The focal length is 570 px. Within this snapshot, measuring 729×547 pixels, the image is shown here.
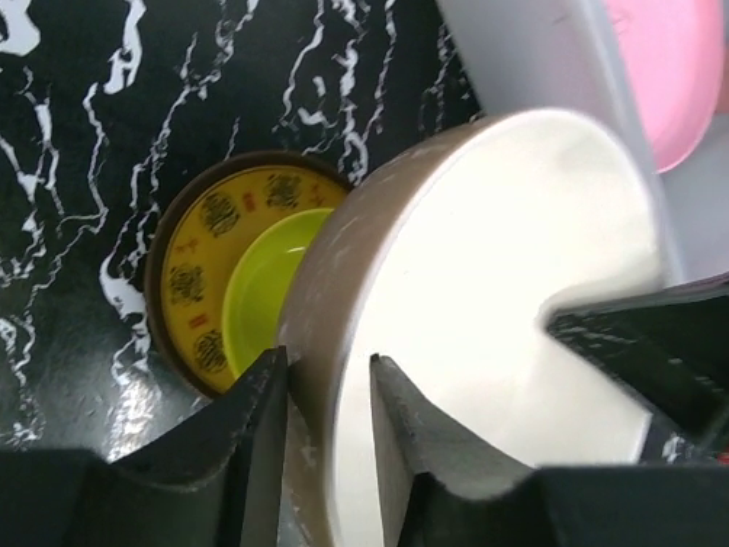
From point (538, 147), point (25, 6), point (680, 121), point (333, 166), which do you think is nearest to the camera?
point (538, 147)

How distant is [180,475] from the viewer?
69 mm

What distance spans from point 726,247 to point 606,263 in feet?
0.663

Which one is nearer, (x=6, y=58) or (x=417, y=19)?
(x=6, y=58)

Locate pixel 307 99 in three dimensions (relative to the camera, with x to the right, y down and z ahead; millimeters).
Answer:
(-35, -104, 342)

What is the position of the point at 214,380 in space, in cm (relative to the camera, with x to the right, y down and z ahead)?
(-8.2, 5.9, 30.5)

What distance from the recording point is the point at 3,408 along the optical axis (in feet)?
0.855

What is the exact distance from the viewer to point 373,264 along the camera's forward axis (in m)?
0.136

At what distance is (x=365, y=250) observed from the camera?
14.2 cm

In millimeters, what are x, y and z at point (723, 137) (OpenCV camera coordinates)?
(319, -121, 515)

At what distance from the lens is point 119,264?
288 millimetres

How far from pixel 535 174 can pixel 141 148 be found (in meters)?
0.197

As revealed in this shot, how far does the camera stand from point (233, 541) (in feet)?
0.231

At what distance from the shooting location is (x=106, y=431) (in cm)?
28.5

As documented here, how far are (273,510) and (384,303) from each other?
12.4 centimetres

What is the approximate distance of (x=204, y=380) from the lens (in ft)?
0.987

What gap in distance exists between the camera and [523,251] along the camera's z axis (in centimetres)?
25.6

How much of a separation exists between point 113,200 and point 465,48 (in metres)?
0.246

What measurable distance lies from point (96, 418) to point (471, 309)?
7.74 inches

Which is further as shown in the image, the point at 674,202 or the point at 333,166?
the point at 674,202

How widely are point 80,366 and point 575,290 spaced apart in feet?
0.801

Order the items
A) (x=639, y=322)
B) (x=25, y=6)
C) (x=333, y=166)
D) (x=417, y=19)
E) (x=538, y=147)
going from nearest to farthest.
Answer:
(x=538, y=147) < (x=639, y=322) < (x=25, y=6) < (x=333, y=166) < (x=417, y=19)
